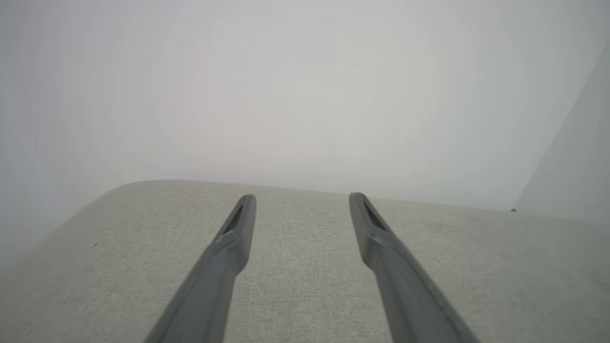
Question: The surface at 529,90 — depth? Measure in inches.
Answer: 21.8

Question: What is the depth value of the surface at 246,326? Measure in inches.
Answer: 8.2

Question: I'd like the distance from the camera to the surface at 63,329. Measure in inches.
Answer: 7.4

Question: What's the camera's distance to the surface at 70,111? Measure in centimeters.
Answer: 50.2

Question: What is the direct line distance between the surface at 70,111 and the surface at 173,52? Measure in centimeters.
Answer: 28.6

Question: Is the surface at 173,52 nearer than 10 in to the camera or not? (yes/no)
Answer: no

